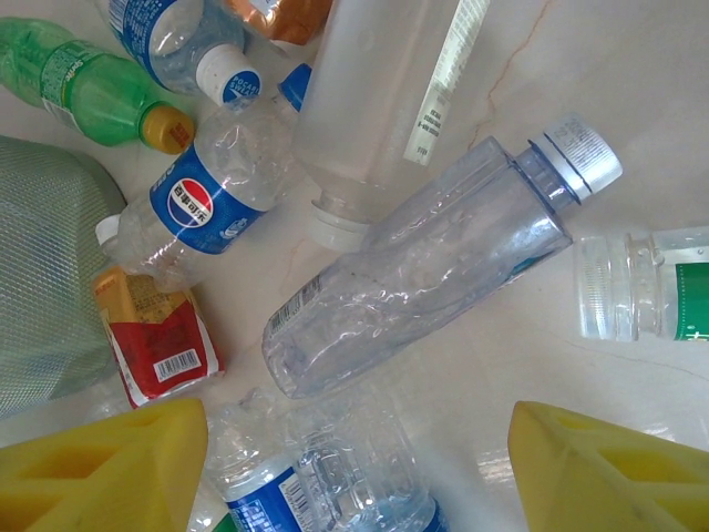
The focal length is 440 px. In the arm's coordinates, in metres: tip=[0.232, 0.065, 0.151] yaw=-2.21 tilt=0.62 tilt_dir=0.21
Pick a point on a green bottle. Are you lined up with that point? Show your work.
Green bottle: pixel (94, 91)
Where the gripper would land, going straight down: (489, 315)
Offset right in the picture ~ -0.242 m
Offset up in the picture ~ 0.131 m
Picture right, in the arm's axes = (cos(yaw), sin(yaw)) = (cos(-2.21), sin(-2.21)) = (-0.597, -0.803)
Picture up, in the arm's axes = (-sin(yaw), cos(yaw)) = (0.803, -0.597)
Move = offset right * picture right + offset up * picture up = -0.242 * (-0.597, -0.803) + 0.131 * (0.803, -0.597) = (0.250, 0.116) m
Goal = tip + move = (0.232, 0.065) + (0.250, 0.116) = (0.482, 0.181) m
Length of the move = sqrt(0.250**2 + 0.116**2) = 0.276 m
Lined up (within 0.02 m)? 0.276 >= 0.02, so no
